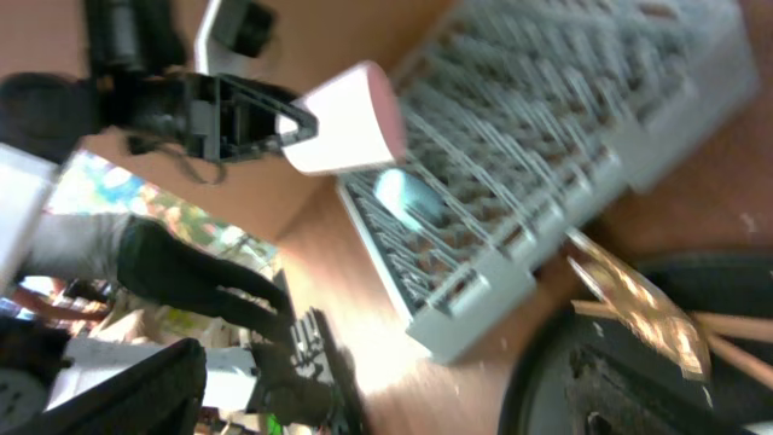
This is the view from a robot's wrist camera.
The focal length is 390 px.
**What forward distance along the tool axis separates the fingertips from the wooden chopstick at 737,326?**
Roughly 18.9 cm.

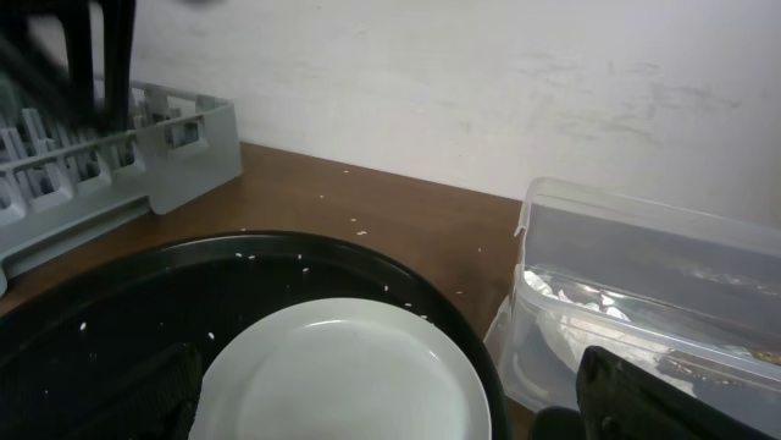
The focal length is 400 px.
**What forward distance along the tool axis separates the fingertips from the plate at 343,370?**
Roughly 14.6 cm.

